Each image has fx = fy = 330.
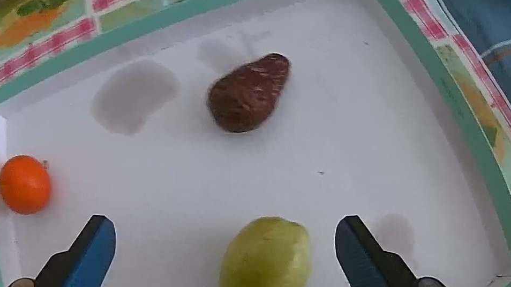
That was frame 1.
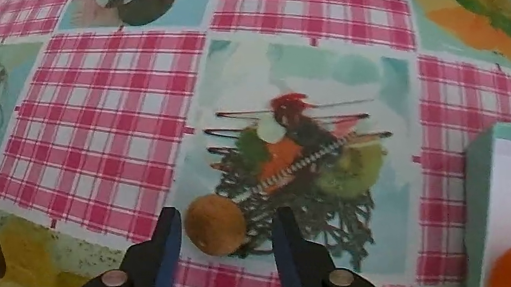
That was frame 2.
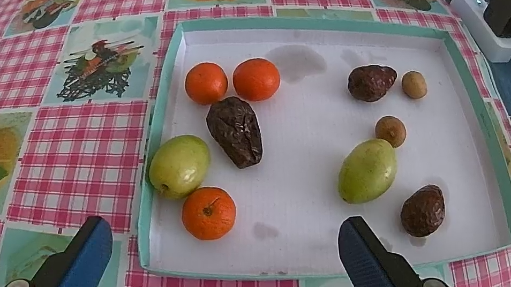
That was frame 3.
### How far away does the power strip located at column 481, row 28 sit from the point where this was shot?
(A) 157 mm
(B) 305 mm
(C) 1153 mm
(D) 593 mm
(B)

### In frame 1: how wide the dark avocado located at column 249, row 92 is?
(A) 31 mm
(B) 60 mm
(A)

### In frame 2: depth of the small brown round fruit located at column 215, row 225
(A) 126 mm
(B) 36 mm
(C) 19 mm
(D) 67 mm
(A)

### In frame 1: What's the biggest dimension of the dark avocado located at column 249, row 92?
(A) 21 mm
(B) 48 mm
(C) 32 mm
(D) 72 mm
(B)

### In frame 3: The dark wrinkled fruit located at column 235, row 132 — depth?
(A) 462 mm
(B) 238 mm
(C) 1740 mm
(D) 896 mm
(B)

